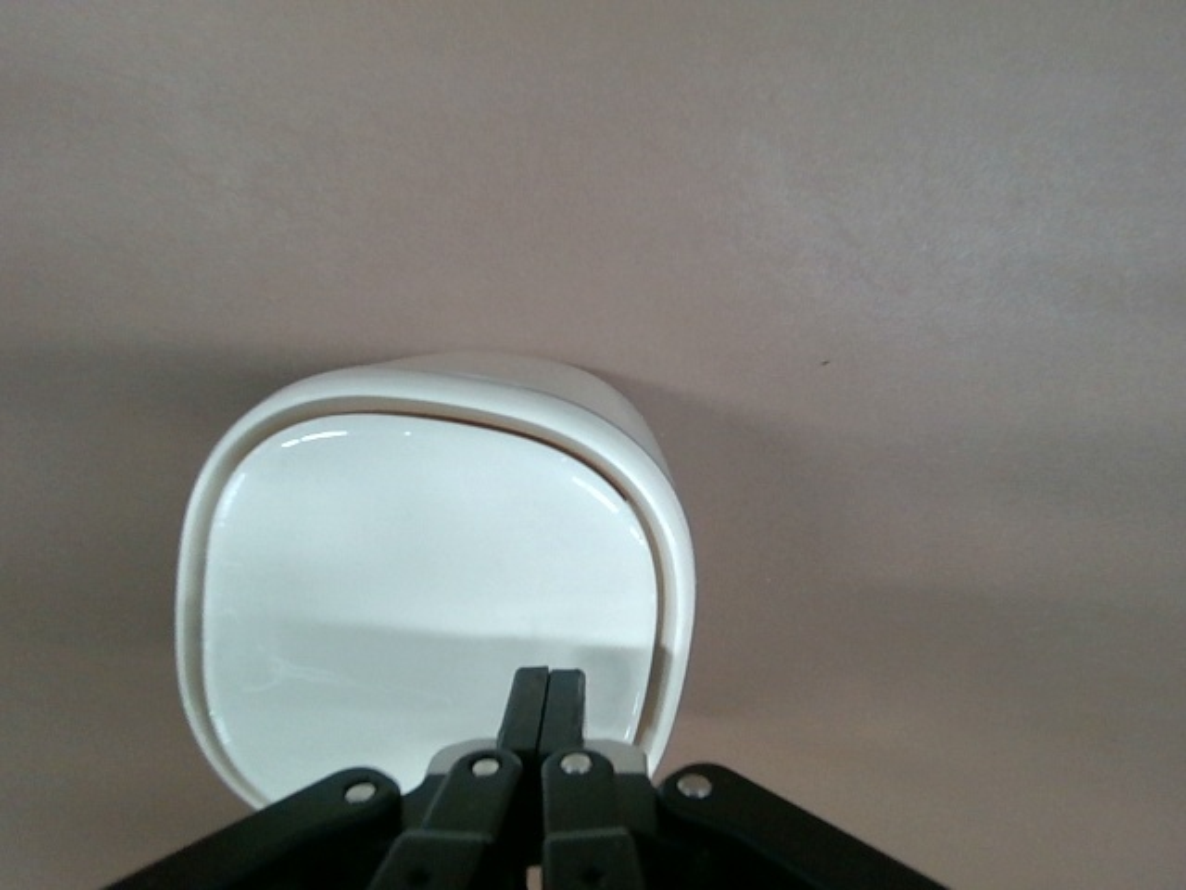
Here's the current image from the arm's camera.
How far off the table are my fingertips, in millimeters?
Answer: I'd estimate 143 mm.
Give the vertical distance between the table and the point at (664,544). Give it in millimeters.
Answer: Its height is 114 mm.
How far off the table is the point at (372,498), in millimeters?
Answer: It's 116 mm up.
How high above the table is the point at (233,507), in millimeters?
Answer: It's 117 mm up.
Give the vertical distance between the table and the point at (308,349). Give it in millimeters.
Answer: Its height is 0 mm.
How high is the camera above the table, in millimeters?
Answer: The camera is at 281 mm.
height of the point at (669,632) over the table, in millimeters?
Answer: It's 113 mm up.
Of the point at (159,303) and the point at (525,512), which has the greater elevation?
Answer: The point at (525,512) is higher.
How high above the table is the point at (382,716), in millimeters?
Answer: Its height is 114 mm.
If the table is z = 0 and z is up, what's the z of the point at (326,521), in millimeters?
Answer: Its height is 116 mm.
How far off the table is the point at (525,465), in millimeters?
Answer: Its height is 117 mm.
